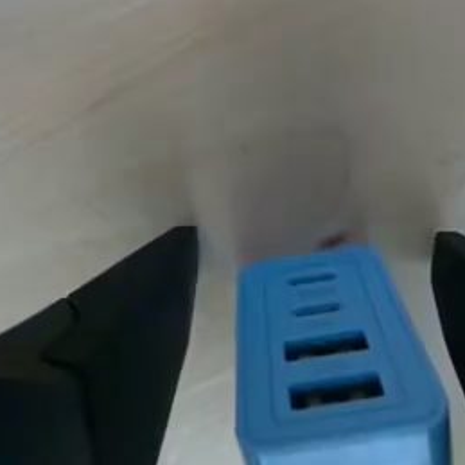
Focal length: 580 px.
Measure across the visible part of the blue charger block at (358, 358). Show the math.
Actual size ≈ 2.5 cm
Edge pixels: (237, 358), (428, 358)
Size in the image = 428 - 237 = 191 px
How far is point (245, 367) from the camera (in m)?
0.078
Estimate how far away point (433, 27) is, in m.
0.098
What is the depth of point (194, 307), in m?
0.114
